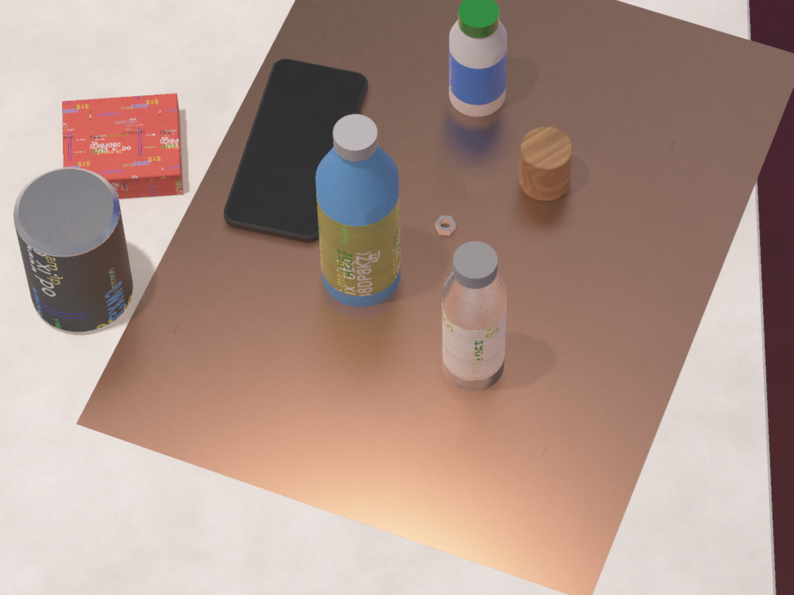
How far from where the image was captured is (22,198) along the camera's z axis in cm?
201.3

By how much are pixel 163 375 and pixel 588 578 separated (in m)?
0.338

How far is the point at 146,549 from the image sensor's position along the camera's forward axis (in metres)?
1.991

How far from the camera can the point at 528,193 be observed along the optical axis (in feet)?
7.011

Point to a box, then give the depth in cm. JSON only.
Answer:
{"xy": [126, 142], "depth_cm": 213.7}

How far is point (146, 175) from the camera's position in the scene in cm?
212.2

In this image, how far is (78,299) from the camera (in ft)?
6.695

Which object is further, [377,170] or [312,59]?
[312,59]

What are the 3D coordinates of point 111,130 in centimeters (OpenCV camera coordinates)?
(-21.1, -12.4, 214.3)

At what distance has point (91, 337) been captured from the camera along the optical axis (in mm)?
2081

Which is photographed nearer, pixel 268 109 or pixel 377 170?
pixel 377 170

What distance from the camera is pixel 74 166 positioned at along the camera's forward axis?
2.126 metres

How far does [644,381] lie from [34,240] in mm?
441

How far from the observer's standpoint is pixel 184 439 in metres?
2.035

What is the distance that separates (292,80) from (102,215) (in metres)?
0.247

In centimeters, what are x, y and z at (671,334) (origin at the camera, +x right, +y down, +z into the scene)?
(19.7, 2.6, 207.6)

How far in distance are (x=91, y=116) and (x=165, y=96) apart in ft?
0.188

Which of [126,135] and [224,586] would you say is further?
[126,135]
